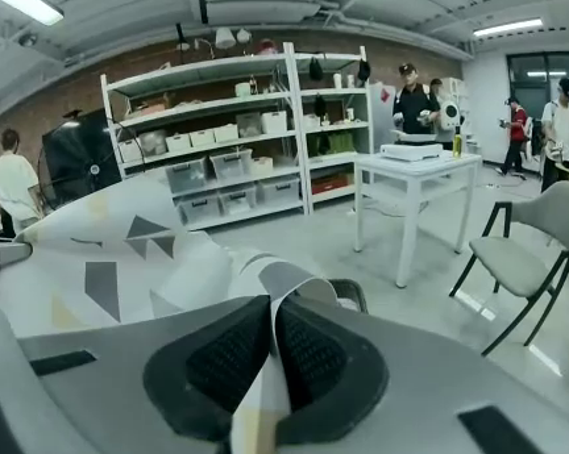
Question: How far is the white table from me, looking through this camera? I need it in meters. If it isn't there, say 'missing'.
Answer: 0.89

